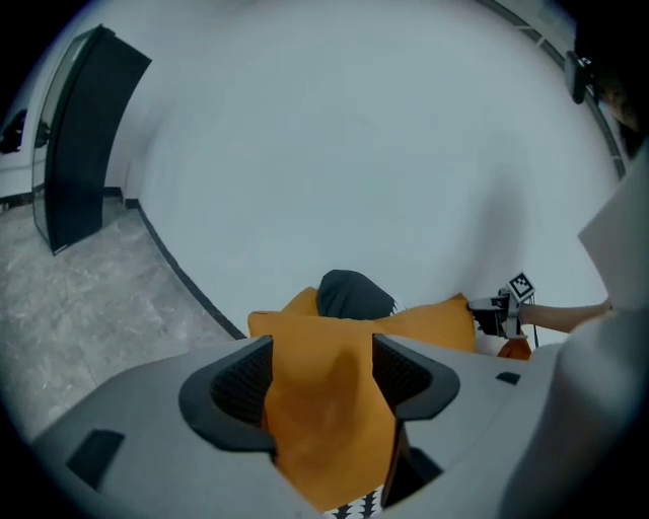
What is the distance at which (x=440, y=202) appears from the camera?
346 millimetres

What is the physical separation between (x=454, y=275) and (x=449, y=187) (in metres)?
0.253

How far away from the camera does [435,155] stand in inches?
12.57

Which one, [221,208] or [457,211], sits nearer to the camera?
[457,211]

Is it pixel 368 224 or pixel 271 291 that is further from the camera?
pixel 271 291

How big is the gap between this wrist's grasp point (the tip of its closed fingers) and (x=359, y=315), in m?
0.271

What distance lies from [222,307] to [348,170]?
0.765m

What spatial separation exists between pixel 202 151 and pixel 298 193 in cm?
54.7

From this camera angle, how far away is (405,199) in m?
0.369

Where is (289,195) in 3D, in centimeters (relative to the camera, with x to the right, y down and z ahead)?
(-11.0, -20.3, 43.9)

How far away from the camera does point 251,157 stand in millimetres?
438

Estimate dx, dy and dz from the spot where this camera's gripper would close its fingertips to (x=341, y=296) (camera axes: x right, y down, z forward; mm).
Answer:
(31, 33, 262)

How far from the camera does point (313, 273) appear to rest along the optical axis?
475 mm

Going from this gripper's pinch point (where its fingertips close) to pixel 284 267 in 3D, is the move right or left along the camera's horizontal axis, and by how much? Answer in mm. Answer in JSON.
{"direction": "left", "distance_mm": 143}

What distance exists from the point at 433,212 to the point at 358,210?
20.9cm

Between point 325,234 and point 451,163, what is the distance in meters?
0.424

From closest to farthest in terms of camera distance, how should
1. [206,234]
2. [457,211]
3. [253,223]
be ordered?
[457,211]
[253,223]
[206,234]

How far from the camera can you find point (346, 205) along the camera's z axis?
1.341 ft

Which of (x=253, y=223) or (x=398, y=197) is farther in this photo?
(x=253, y=223)

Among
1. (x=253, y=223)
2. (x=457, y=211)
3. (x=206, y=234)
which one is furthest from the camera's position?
(x=206, y=234)

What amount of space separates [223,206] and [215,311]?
0.516 meters

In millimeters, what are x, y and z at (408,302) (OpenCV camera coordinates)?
(248, 124, 420)

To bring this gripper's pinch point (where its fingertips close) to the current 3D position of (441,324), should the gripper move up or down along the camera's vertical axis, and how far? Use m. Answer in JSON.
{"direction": "down", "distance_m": 0.059}

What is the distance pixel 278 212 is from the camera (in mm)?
460

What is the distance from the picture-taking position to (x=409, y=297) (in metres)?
0.417

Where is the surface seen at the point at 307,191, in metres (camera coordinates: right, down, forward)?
(-0.052, -0.207, 0.424)

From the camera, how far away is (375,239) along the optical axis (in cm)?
41.0
